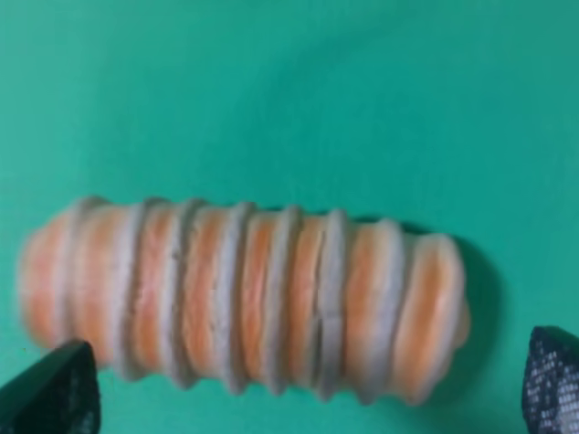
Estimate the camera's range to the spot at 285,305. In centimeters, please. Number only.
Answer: 17.5
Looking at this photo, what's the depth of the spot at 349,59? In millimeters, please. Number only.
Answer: 203
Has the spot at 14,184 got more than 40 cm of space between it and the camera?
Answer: No
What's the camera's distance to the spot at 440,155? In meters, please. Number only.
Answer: 0.197
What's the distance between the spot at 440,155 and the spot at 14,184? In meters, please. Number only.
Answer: 0.188
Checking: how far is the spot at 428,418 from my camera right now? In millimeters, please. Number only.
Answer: 206
